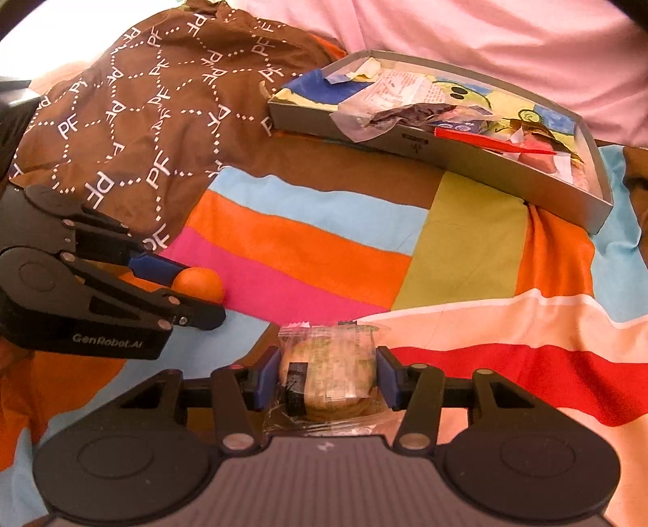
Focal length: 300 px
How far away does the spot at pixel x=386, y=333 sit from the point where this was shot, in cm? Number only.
18.4

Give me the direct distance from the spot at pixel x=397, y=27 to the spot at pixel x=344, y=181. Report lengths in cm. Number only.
33.6

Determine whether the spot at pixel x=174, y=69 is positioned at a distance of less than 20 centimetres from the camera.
No

